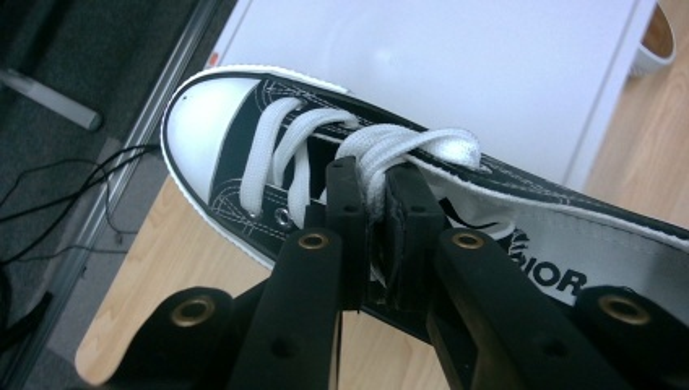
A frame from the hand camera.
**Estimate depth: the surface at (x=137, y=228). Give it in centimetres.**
Close to 122.6 cm.

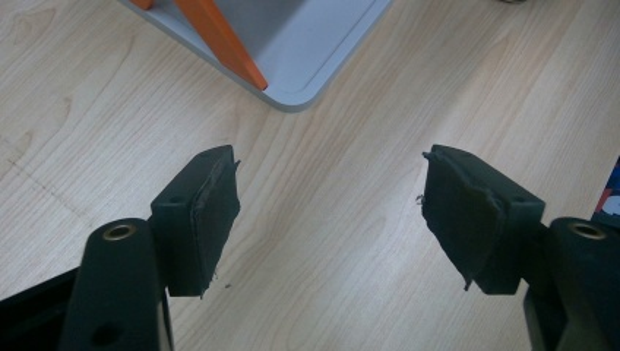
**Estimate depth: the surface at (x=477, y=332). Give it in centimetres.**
Close to 20.6 cm.

